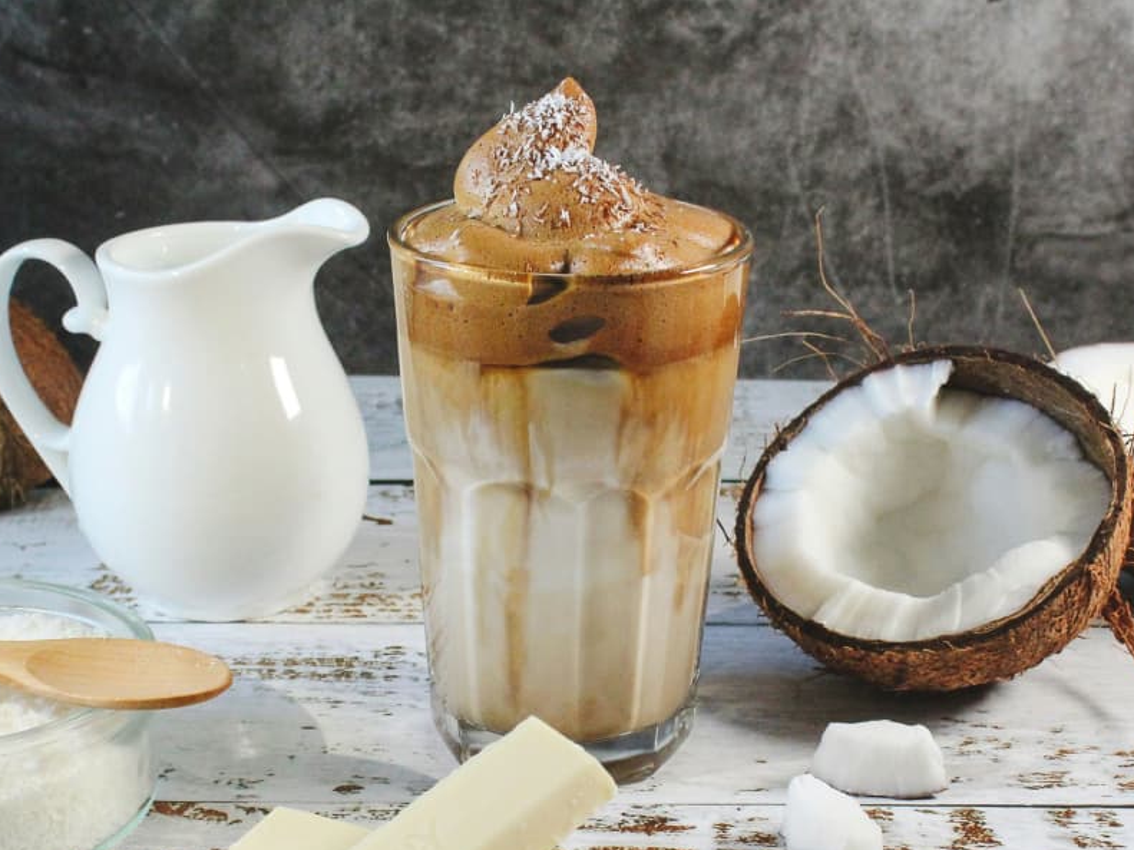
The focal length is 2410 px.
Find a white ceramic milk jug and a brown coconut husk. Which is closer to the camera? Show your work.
White ceramic milk jug: pixel (199, 409), depth ≈ 63.5 cm
Brown coconut husk: pixel (1002, 632), depth ≈ 57.5 cm
Depths: 57.5 < 63.5
Answer: brown coconut husk
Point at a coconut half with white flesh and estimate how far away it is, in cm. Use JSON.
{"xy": [939, 519], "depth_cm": 64.3}
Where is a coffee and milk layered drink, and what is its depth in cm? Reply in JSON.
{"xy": [567, 436], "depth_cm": 53.7}
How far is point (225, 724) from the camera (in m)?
0.608
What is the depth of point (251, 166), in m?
0.823
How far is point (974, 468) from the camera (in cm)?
63.2
